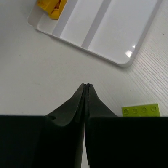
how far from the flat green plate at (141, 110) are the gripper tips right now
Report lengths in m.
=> 0.171 m
